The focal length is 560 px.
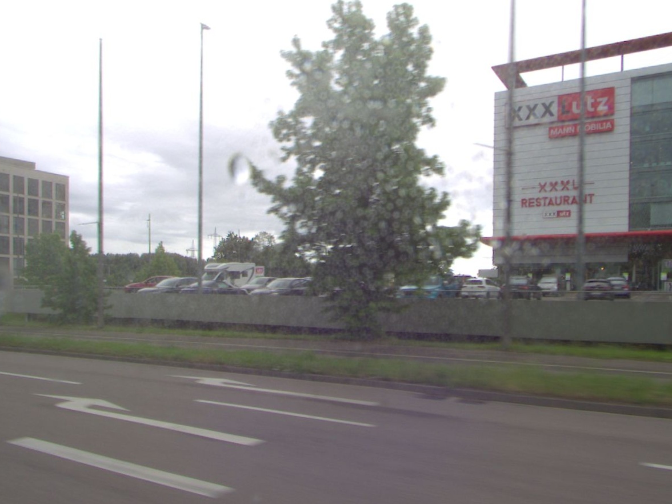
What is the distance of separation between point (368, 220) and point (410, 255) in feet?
6.56

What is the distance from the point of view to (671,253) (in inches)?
2464

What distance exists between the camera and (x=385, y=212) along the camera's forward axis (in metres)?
16.1

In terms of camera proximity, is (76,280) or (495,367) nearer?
(495,367)

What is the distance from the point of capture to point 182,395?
8.78 m

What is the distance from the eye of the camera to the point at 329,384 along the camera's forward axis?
10.1m

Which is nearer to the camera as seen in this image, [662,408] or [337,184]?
[662,408]

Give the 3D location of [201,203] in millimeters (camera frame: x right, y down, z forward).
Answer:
(-6665, -2300, 28002)

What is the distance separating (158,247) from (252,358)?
193 feet

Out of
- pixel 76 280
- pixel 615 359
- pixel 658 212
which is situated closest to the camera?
pixel 615 359

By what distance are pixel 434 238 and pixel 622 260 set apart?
58.0m

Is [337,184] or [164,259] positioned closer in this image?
[337,184]

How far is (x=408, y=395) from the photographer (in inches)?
355

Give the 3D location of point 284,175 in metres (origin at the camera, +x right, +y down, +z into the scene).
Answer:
(-1.40, -1.99, 15.49)

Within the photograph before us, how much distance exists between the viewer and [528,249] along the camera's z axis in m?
70.4

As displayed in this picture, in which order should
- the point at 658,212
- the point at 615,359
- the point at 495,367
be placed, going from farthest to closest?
1. the point at 658,212
2. the point at 615,359
3. the point at 495,367

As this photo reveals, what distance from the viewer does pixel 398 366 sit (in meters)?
10.4

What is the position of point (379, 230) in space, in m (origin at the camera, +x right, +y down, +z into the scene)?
(1.22, -0.59, 16.12)

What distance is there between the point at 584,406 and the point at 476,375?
2000 millimetres

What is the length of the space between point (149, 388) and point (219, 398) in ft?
5.22

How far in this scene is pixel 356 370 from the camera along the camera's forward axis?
10.5 m

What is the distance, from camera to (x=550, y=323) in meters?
19.0

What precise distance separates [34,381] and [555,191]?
68.2 meters
